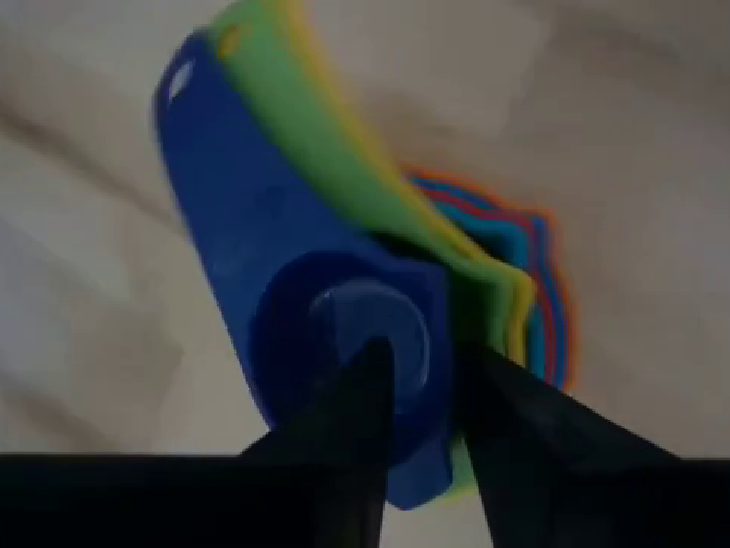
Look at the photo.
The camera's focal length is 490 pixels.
Prompt: How far into the scene is the point at <206, 384>, counting from the camera? Tell me briefly.
Response: 0.228 metres, roughly.

Prompt: Estimate the camera's range to the point at <52, 229>. Tell me briefly.
Response: Maybe 0.259 metres.

Prompt: Let me know the depth of the point at <631, 408>. Tell me briefly.
Response: Maybe 0.158 metres.

Prompt: How much distance lies between the point at <718, 69> and the point at <631, 408>, point to point? Tell me briefly.
Response: Straight line: 0.109 metres.

Prompt: Give me the range from the camera to the point at <67, 128>. Answer in a sentence.
Response: It's roughly 0.248 metres from the lens.

Prompt: distance camera the point at <718, 69>
Answer in a sentence.
Response: It's about 0.141 metres away.

